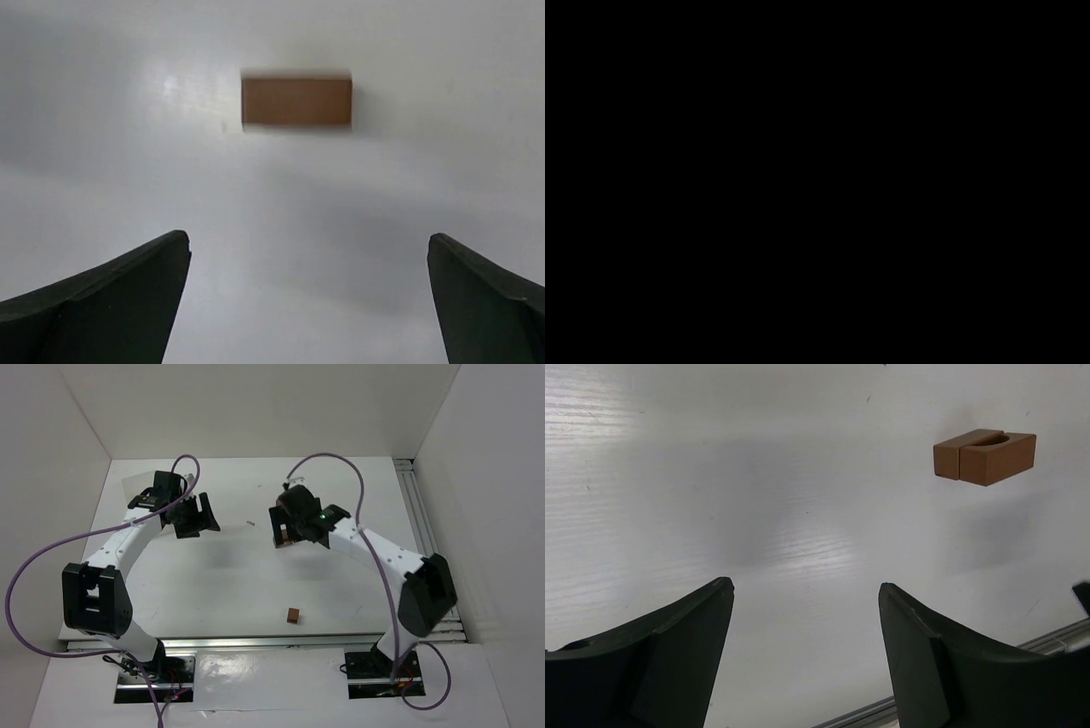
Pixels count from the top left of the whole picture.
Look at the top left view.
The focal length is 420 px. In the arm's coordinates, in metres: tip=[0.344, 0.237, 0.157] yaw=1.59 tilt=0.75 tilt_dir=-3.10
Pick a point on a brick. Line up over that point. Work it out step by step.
Brick: at (295, 101)
Where the gripper would land: (319, 190)
Gap right in the image ≈ -0.012 m
Gap up in the image ≈ 0.055 m
Image right, in the arm's axes = (cos(yaw), sin(yaw)) = (cos(1.59), sin(1.59)) = (-0.019, 1.000)
Image up, in the arm's axes = (-sin(yaw), cos(yaw)) = (-1.000, -0.019)
Move = gap right × image right + gap up × image up = -0.012 × (-0.019, 1.000) + 0.055 × (-1.000, -0.019) = (-0.055, -0.013) m
Target = tip + move = (0.344, 0.237) + (-0.055, -0.013) = (0.289, 0.224) m
Length of the move = √((-0.055)² + (-0.013)²) = 0.057 m
Lined up before moving (within 0.02 m)? 0.057 ≥ 0.02, so no
